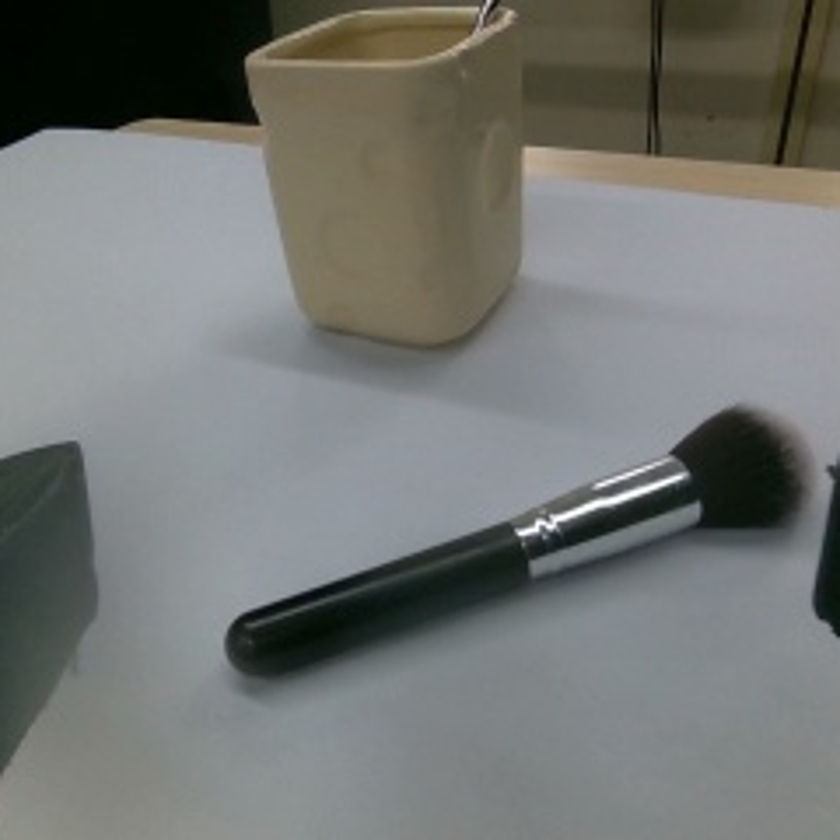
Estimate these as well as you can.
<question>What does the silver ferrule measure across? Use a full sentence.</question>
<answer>Side to side, the width of the silver ferrule is about 1.8 cm.</answer>
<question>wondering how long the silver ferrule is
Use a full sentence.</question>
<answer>Judging from the image, the silver ferrule is about 4.9 cm long.</answer>
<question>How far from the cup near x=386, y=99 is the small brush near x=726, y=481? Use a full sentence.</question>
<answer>The segment joining the small brush near x=726, y=481 and the cup near x=386, y=99 has a length of 15.2 cm.</answer>
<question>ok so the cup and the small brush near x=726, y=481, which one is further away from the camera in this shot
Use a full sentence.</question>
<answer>From the camera's viewpoint, the farther of the cup and the small brush near x=726, y=481 is the cup.</answer>
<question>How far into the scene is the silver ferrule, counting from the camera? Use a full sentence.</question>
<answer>The camera sees the silver ferrule at a depth of 20.3 cm.</answer>
